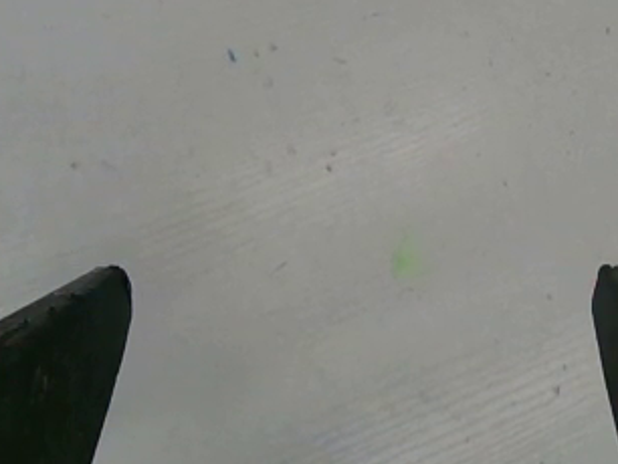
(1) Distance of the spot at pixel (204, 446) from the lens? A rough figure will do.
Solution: 32 centimetres
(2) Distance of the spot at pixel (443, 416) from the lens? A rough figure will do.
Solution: 33 centimetres
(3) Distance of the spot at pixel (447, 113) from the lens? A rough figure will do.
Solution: 35 centimetres
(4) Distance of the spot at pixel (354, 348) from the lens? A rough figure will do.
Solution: 33 centimetres
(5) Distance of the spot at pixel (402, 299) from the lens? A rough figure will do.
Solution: 34 centimetres
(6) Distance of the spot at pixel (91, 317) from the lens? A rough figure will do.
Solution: 14 centimetres
